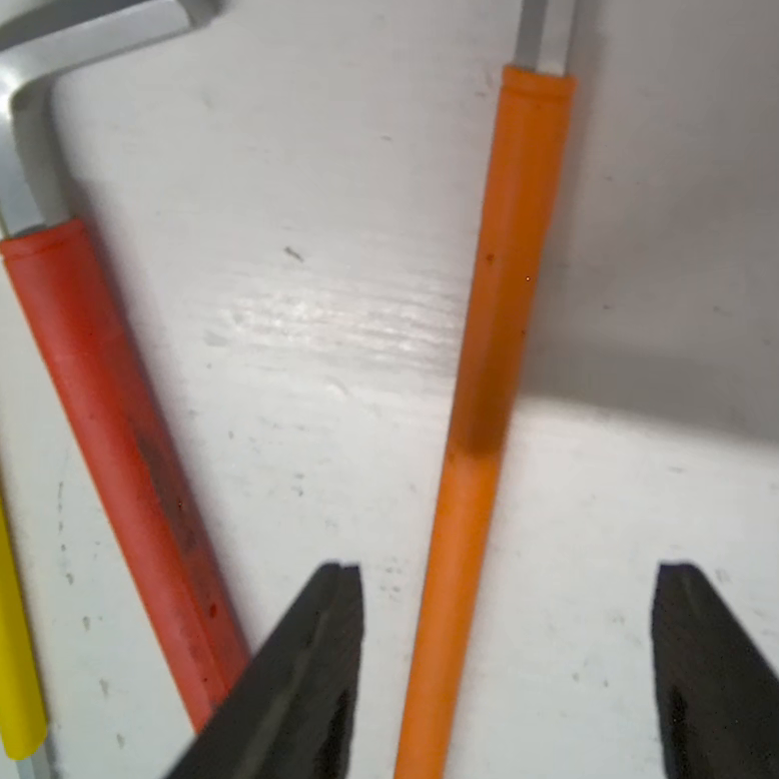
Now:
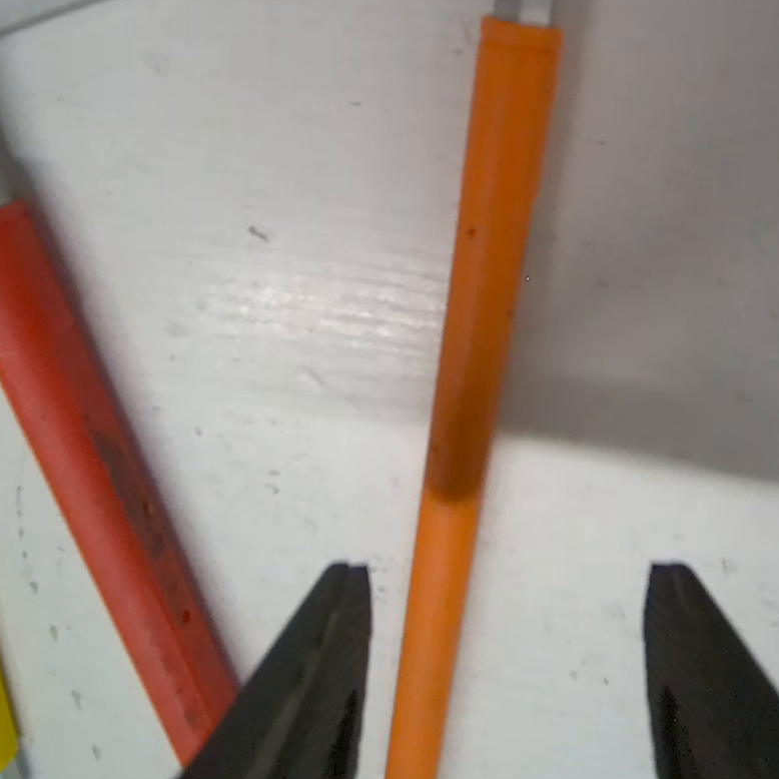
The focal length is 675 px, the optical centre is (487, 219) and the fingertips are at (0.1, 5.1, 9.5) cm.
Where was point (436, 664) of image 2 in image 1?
[446, 661]
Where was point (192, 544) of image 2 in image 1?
[221, 541]
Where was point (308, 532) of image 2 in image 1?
[330, 532]
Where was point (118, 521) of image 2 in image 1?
[155, 516]
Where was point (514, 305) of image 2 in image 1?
[526, 326]
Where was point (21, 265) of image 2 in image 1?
[77, 277]
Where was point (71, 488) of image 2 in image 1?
[113, 484]
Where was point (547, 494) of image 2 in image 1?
[555, 503]
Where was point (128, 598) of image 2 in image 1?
[161, 589]
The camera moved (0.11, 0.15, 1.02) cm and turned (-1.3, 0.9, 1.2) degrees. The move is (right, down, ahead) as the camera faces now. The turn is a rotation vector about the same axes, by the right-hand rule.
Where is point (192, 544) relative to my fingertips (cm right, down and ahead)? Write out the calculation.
In image 1: (221, 541)
Lens distortion: small
Without the rotation = (221, 541) rotated by (1.3, -0.9, -1.2) degrees = (218, 530)
Parallax in x = 218 - 192 = 26 px
Pixels from centre = 218 - 487 = -269 px
Depth = (focal length * move right - pixels from centre * move ahead) / parallax = (675 * 0.11 - (-269) * 1.02) / 26 = (74.25 - (-274.38)) / 26 = 348.63 / 26 = 13.4 cm
Right of the camera ~ -5.9 cm
Down from the camera ~ 6.0 cm
Offset = (right, down, depth) - fingertips = (-5.9, 6.0, 13.4) - (0.1, 5.1, 9.5) = (-6.0, 0.9, 3.9) cm
Would closing now pinch that exact spot? no
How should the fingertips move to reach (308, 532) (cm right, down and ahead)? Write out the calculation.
In image 1: (330, 532)
Lens distortion: small
Without the rotation = (330, 532) rotated by (1.3, -0.9, -1.2) degrees = (327, 518)
Parallax in x = 327 - 308 = 19 px
Pixels from centre = 327 - 487 = -160 px
Depth = (focal length * move right - pixels from centre * move ahead) / parallax = (675 * 0.11 - (-160) * 1.02) / 19 = (74.25 - (-163.2)) / 19 = 237.45 / 19 = 12.5 cm
Right of the camera ~ -3.3 cm
Down from the camera ~ 5.4 cm
Offset = (right, down, depth) - fingertips = (-3.3, 5.4, 12.5) - (0.1, 5.1, 9.5) = (-3.4, 0.3, 3.0) cm
Would closing now pinch that exact spot? no
